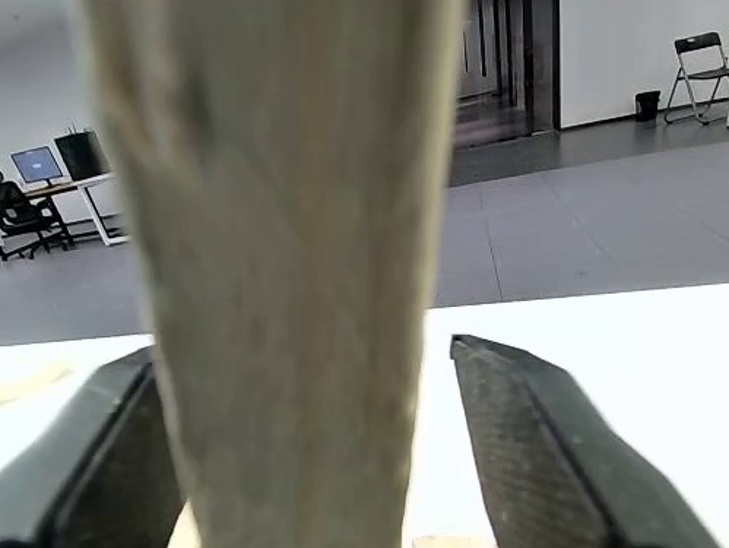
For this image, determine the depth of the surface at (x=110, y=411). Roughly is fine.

I'd estimate 6 centimeters.

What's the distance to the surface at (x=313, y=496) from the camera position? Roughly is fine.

Around 6 centimeters.

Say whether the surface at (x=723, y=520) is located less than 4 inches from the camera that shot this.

no

